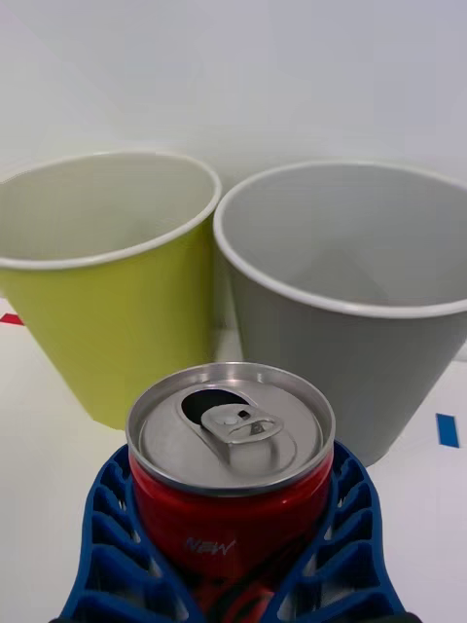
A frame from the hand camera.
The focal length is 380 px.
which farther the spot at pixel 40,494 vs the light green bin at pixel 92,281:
spot at pixel 40,494
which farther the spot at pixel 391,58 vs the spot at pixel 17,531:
spot at pixel 17,531
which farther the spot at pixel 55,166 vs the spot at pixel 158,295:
spot at pixel 55,166
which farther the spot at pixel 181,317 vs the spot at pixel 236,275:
spot at pixel 181,317
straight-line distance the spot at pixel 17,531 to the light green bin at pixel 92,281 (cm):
25
